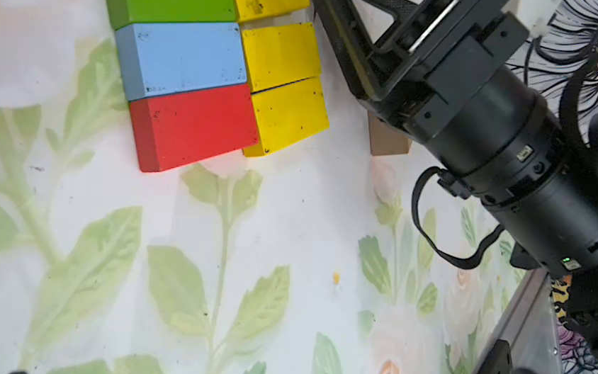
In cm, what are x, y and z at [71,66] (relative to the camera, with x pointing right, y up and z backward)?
(-9.1, 4.5, -18.1)

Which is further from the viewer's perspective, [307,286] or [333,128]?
[333,128]

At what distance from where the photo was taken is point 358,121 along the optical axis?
1.110 feet

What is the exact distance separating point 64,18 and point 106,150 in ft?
0.169

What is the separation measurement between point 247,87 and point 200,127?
3.6cm

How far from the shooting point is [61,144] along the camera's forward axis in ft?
0.588

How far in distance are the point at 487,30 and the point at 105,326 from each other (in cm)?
19.9

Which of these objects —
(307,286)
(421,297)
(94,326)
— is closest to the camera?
(94,326)

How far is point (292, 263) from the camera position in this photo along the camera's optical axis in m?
0.283

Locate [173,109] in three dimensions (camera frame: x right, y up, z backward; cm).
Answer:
(-5.5, 3.2, -20.2)

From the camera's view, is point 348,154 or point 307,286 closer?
point 307,286

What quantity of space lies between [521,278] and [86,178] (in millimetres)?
557

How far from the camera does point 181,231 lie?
0.223 metres

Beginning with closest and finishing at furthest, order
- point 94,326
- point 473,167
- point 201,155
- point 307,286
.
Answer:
point 94,326 → point 201,155 → point 473,167 → point 307,286

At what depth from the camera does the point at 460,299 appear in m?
0.465

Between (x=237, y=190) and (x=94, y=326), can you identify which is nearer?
(x=94, y=326)

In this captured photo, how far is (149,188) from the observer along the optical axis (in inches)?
8.24

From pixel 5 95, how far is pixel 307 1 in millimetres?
169

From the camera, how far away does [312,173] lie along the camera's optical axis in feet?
0.976

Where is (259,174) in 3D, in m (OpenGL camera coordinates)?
(-0.023, 0.008, -0.262)

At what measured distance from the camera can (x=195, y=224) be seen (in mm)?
228

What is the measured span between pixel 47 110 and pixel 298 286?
16.7 cm

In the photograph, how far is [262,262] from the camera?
0.263m
